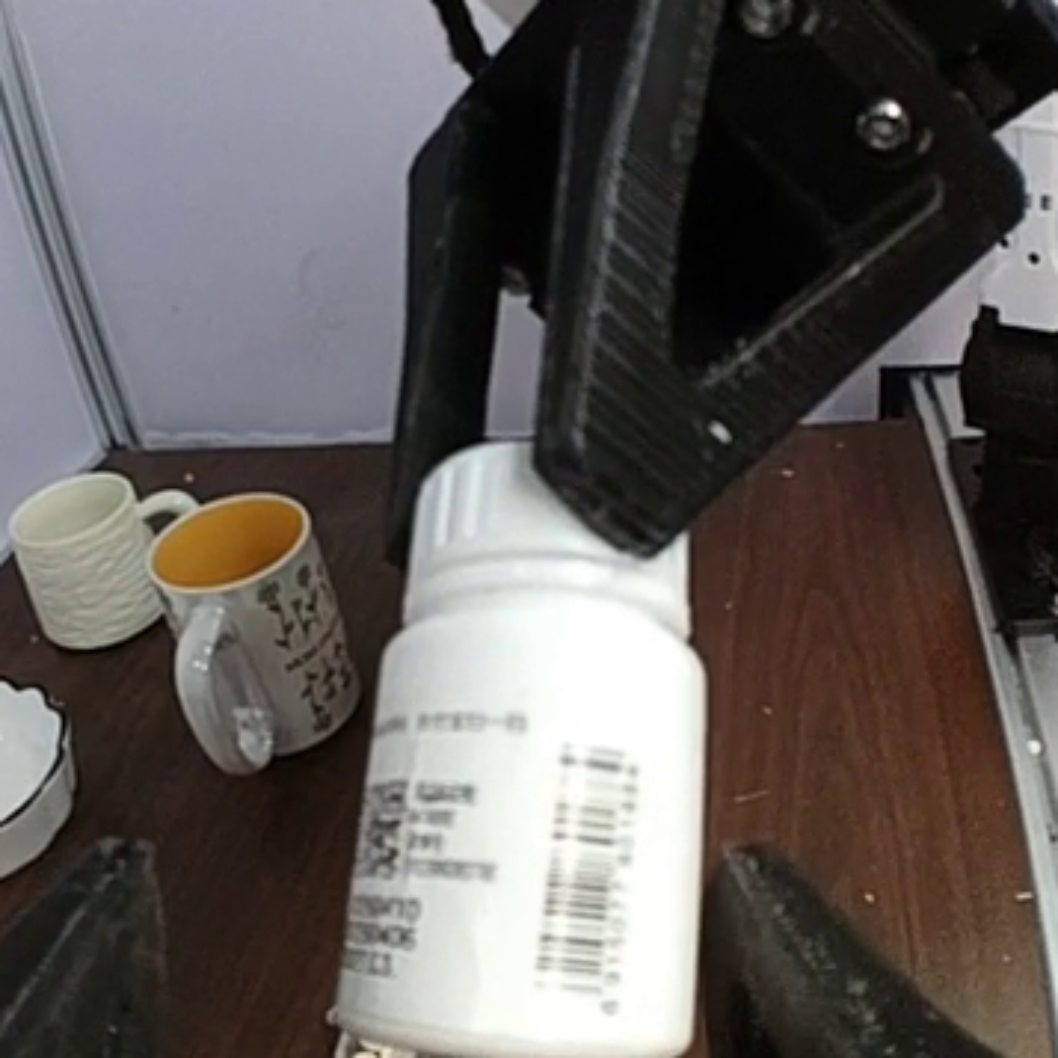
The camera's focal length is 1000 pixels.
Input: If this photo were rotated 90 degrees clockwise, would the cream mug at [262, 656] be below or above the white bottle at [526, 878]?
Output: above
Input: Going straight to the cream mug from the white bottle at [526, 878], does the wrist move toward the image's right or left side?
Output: left
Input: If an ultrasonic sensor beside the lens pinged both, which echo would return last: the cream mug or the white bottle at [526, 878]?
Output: the cream mug
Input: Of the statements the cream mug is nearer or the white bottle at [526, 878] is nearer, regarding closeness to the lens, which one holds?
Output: the white bottle is nearer
